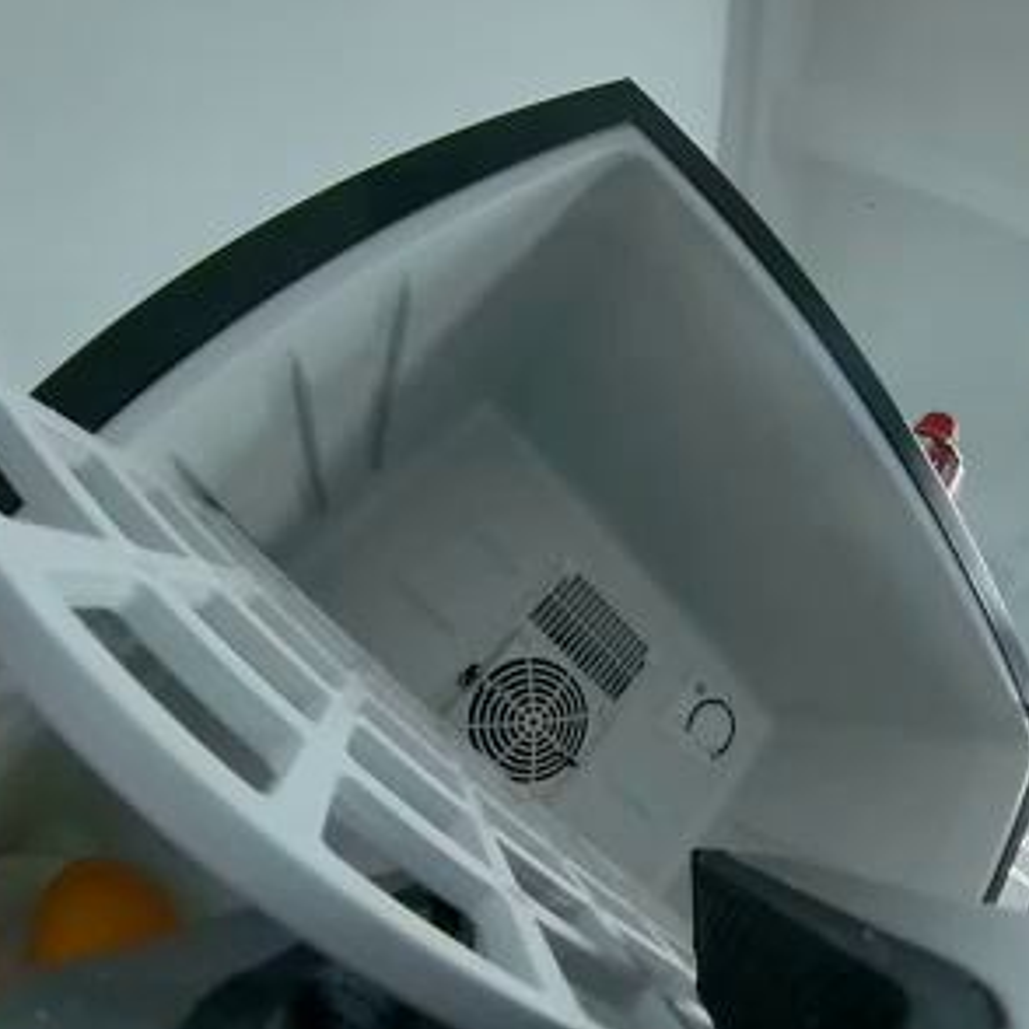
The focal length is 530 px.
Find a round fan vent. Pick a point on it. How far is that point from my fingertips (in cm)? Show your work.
Where the fingertips would meet: at (608, 829), depth ~ 11.0 cm
Round fan vent: at (523, 715), depth ~ 32.4 cm
Forward = object depth - fingertip depth = 32.4 - 11.0 = 21.4 cm
Right of the fingertips ~ -3.9 cm
Down from the fingertips ~ 2.8 cm
Distance = sqrt(forward**2 + right**2 + down**2) = sqrt(21.4**2 + (-3.9)**2 + 2.8**2) = 21.9 cm
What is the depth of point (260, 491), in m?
0.173
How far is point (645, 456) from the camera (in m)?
0.291
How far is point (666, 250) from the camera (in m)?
0.185
